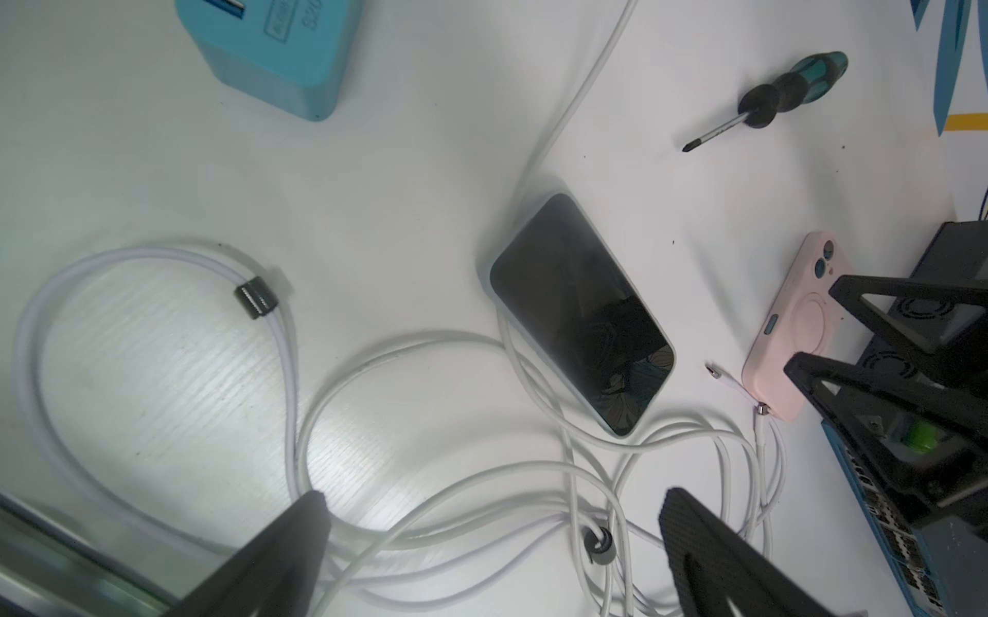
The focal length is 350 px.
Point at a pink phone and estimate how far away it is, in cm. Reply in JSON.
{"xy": [804, 318], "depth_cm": 29.1}
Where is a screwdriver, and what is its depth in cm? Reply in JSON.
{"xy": [811, 78], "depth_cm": 24.4}
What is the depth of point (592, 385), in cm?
21.0
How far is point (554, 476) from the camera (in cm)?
22.0
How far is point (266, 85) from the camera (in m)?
0.13
